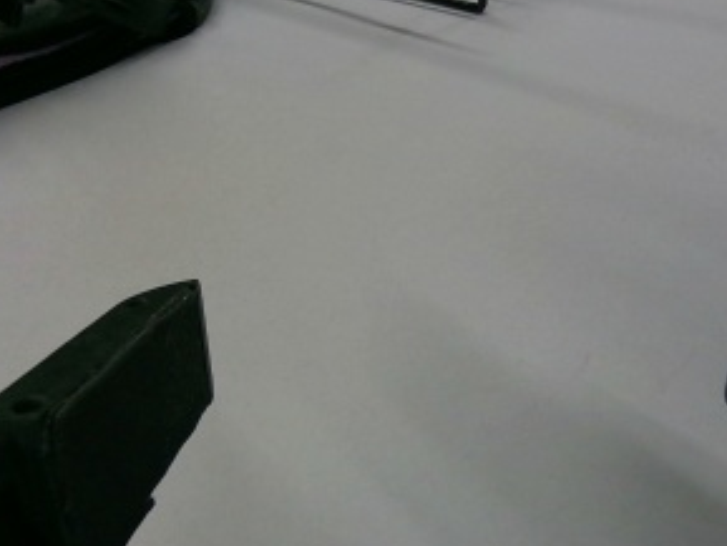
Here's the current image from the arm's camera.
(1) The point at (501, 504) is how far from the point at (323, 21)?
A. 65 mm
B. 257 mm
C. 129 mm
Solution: B
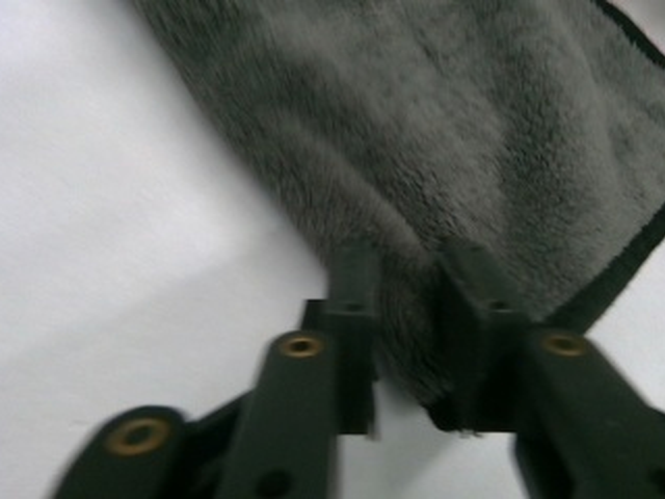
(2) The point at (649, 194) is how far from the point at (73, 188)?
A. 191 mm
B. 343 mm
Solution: A
